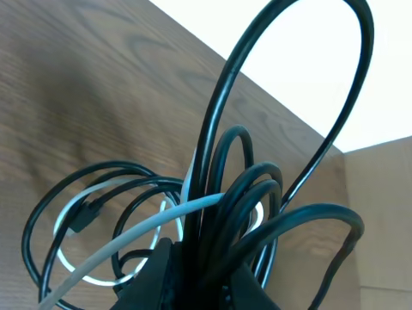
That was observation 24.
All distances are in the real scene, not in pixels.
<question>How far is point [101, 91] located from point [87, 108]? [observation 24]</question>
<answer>1.3 inches</answer>
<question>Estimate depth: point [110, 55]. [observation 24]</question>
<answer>15.1 inches</answer>
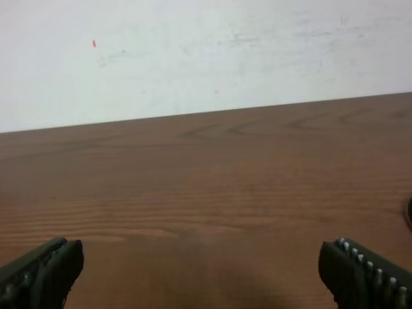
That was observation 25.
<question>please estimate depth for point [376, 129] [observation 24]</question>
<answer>31.7 inches</answer>
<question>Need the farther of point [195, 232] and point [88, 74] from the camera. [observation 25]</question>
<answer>point [88, 74]</answer>
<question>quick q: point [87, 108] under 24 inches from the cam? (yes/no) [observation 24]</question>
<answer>yes</answer>
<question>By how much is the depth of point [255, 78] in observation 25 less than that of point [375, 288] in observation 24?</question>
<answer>7.1 inches</answer>
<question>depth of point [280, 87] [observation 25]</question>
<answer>23.3 inches</answer>
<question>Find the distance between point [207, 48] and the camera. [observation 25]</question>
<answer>21.5 inches</answer>
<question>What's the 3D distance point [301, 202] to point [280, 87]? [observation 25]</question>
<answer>12.5 inches</answer>
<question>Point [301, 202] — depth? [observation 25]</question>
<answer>13.7 inches</answer>
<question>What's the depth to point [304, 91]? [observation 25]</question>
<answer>23.6 inches</answer>
